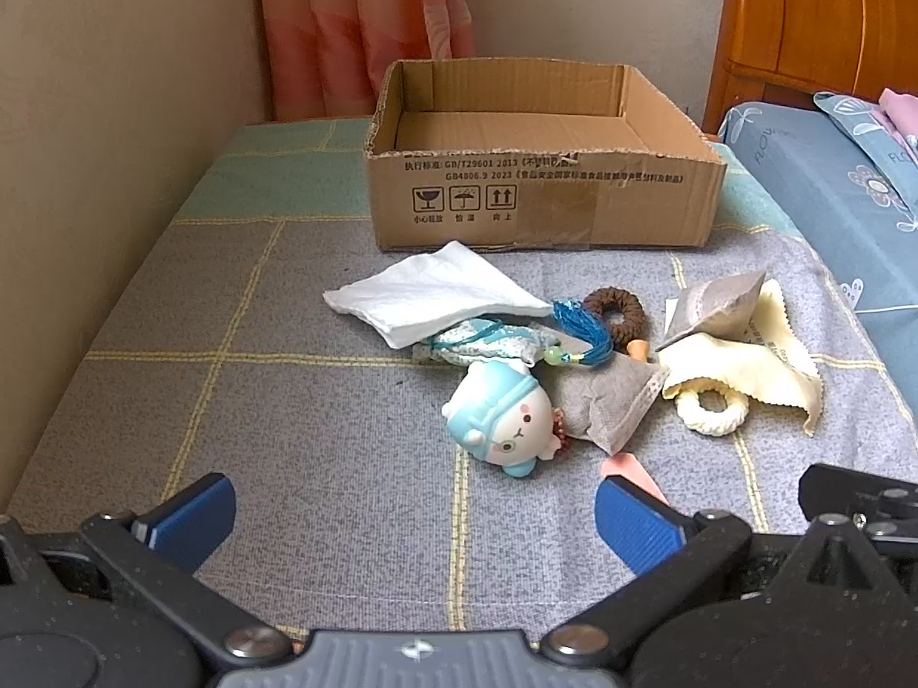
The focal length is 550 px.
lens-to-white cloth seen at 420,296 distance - 31 cm
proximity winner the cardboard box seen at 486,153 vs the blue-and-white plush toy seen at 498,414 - the blue-and-white plush toy
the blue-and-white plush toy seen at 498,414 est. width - 4 cm
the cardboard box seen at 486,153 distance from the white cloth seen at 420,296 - 10 cm
